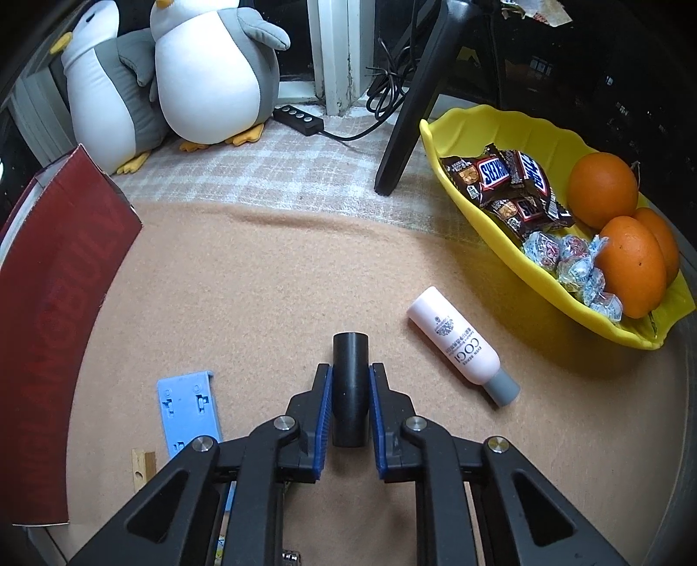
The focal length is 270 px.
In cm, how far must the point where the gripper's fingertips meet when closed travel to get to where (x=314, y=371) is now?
1.9

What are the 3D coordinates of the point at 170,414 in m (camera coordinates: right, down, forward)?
(-0.100, 0.062, 0.115)

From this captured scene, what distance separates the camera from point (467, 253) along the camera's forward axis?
15.9 cm

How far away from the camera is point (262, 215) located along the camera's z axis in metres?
0.174

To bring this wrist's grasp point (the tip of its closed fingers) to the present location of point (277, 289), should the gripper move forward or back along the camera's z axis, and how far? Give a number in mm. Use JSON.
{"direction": "forward", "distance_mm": 22}

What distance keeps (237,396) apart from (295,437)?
6.7 centimetres

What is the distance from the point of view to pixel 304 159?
20.1 cm

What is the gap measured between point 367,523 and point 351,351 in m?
0.090

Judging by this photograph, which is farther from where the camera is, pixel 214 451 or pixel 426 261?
pixel 426 261

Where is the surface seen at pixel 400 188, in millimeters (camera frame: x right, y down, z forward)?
(37, -84, 183)

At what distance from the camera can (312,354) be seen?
0.446ft

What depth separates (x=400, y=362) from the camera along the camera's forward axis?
0.437 ft

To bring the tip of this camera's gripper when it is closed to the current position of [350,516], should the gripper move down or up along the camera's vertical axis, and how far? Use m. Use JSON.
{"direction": "down", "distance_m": 0.068}

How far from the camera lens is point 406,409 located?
0.293 ft

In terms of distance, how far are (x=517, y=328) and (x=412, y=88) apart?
0.163 metres

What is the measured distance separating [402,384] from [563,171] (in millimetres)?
249

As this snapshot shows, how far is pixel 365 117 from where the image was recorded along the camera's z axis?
227mm

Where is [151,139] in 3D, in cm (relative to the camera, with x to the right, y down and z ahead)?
(-24.3, -20.1, 21.6)

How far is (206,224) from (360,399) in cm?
16.3

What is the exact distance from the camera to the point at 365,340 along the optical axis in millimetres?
125

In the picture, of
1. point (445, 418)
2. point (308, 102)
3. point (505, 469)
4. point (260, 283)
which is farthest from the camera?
point (308, 102)

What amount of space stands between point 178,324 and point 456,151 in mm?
222

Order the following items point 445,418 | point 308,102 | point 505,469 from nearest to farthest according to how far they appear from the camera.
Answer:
point 505,469, point 445,418, point 308,102

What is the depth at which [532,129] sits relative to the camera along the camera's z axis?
16.5 centimetres

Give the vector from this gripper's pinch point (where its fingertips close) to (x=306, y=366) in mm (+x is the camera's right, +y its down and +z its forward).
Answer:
(-23, -4, 4)

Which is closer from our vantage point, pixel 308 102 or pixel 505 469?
pixel 505 469
